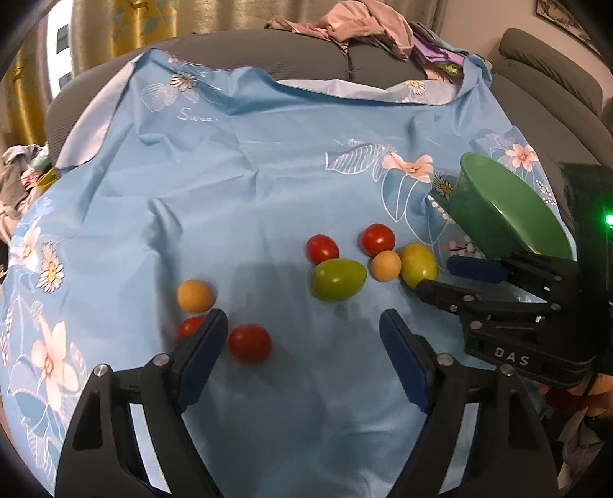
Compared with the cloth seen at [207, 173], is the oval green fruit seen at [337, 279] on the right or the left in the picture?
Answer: right
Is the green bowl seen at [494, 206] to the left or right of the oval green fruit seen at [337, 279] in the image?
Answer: right
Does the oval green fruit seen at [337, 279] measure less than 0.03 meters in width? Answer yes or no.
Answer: no
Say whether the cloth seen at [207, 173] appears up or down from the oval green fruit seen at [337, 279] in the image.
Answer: up
